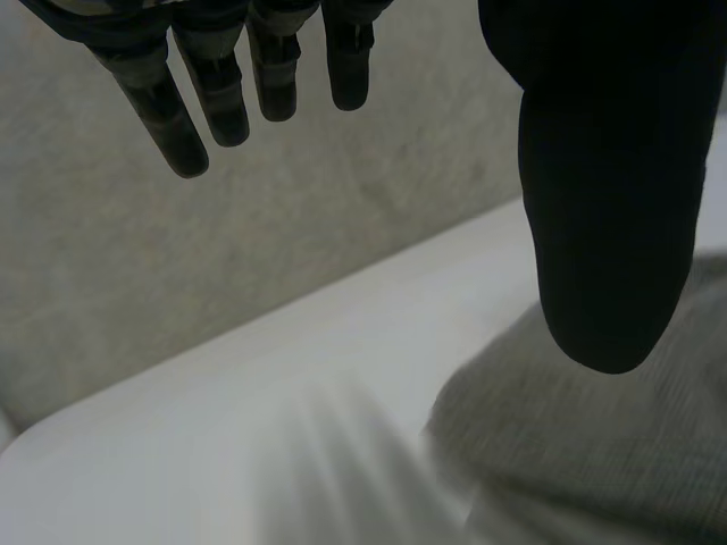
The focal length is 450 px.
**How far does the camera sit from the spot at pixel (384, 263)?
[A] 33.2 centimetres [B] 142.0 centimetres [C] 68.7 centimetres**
C

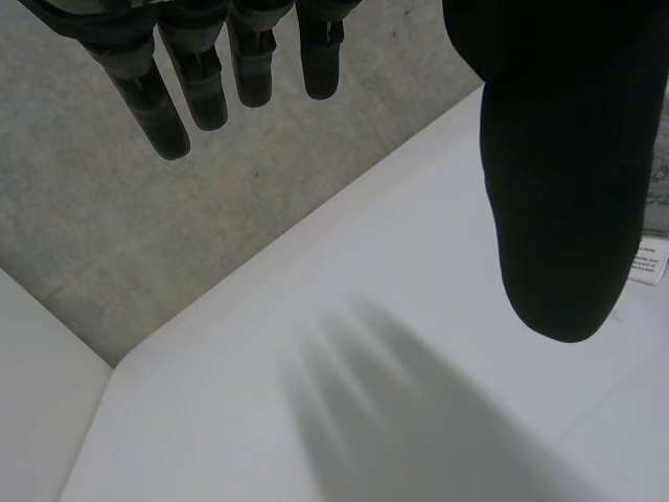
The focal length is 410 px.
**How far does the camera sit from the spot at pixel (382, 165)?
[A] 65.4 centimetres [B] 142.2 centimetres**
A

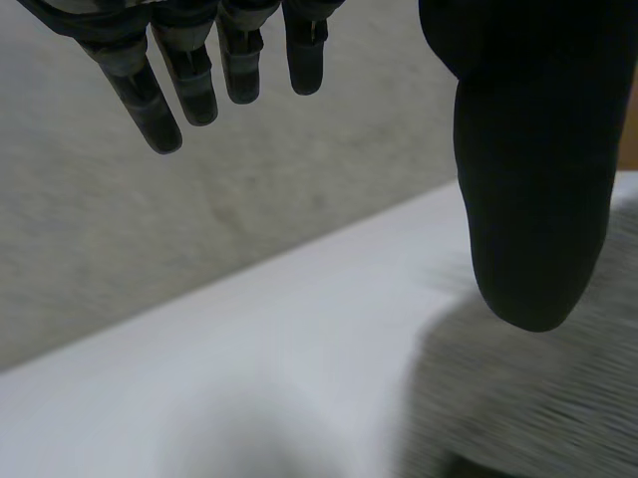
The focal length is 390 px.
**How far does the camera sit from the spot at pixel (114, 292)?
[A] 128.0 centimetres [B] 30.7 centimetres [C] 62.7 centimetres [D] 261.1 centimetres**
C

